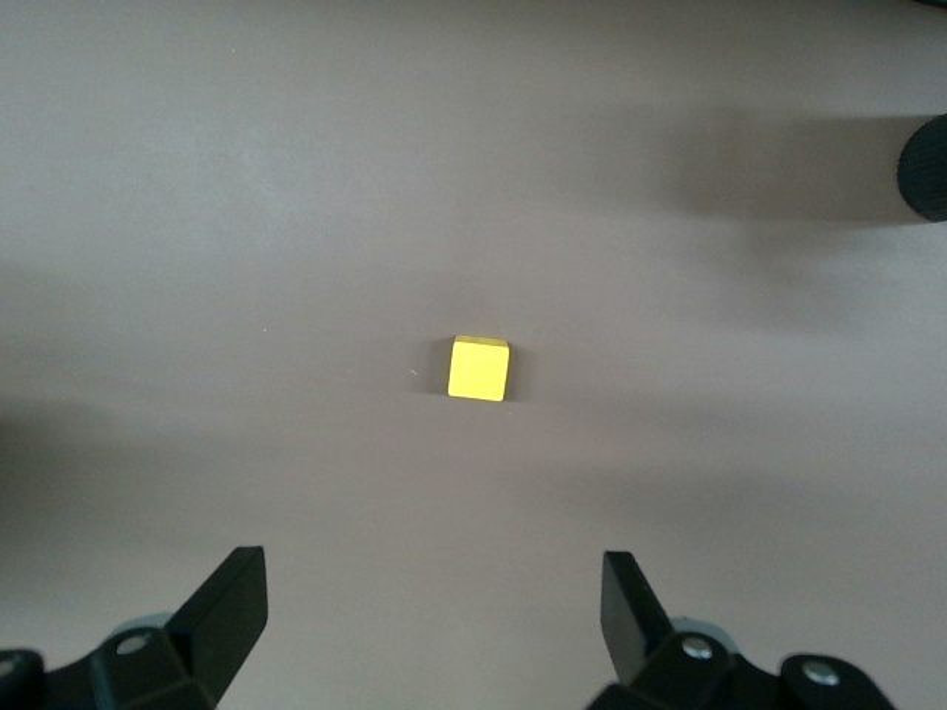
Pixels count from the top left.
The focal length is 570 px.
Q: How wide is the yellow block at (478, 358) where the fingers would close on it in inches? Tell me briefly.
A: 1.9 inches
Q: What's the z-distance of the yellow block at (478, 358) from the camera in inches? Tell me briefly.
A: Maybe 20.2 inches.
